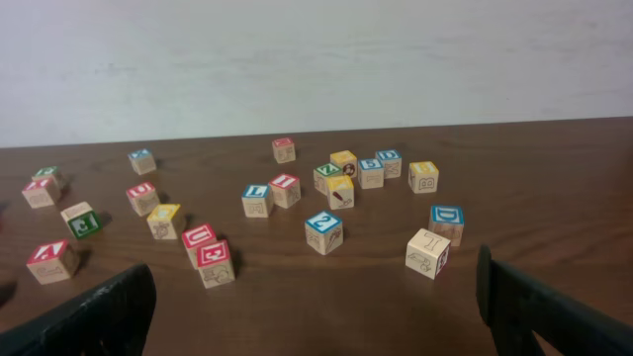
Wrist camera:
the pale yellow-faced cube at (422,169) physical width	0.03 m
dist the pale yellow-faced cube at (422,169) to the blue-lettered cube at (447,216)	0.10 m
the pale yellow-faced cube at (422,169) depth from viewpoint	0.42 m
